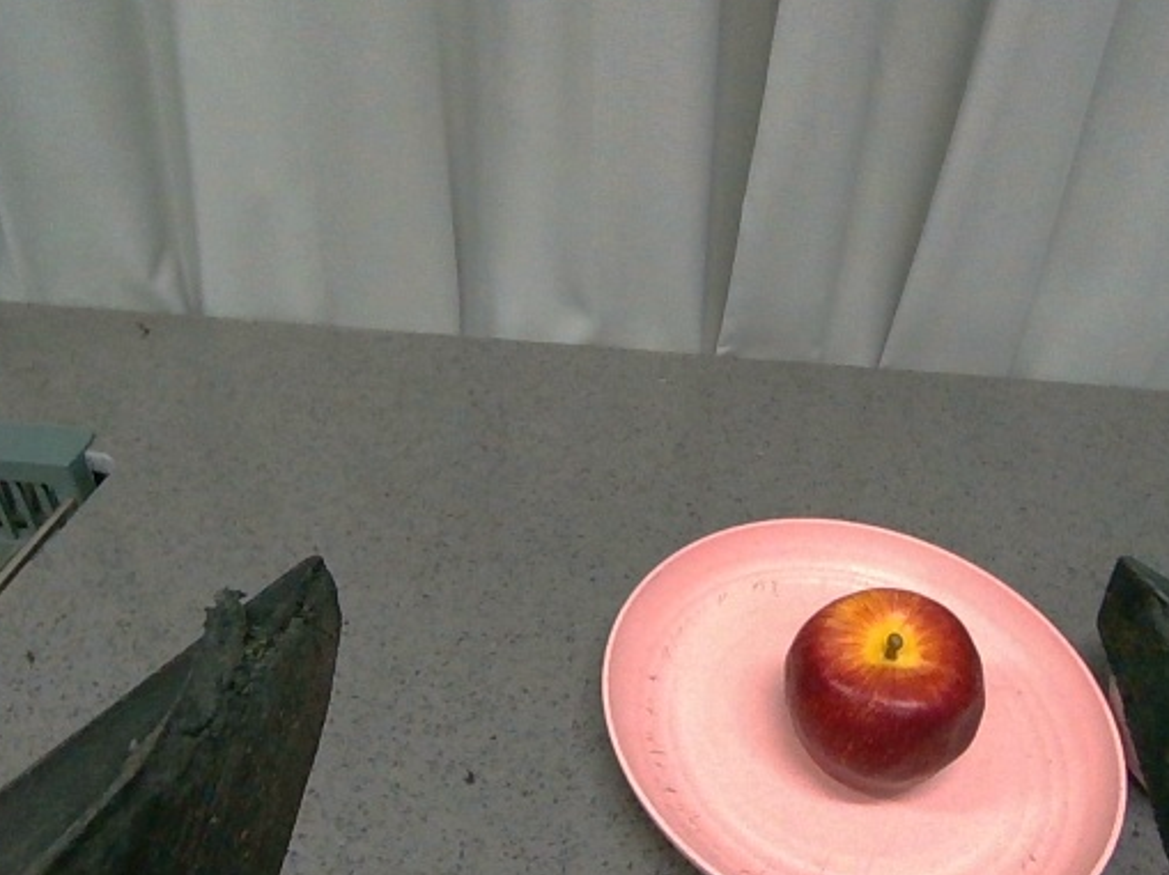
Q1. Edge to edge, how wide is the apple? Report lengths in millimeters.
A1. 81 mm

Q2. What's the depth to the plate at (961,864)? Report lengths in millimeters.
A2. 367 mm

